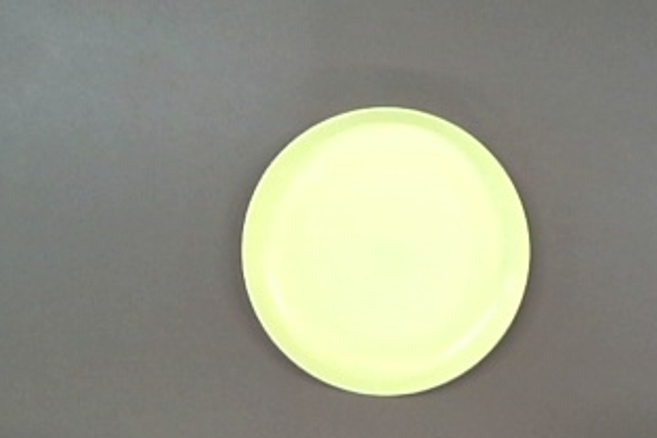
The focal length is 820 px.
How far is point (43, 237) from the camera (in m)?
0.540
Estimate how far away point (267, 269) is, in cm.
53.2
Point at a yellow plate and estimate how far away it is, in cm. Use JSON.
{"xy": [385, 229], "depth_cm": 53.2}
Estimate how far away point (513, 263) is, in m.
0.530
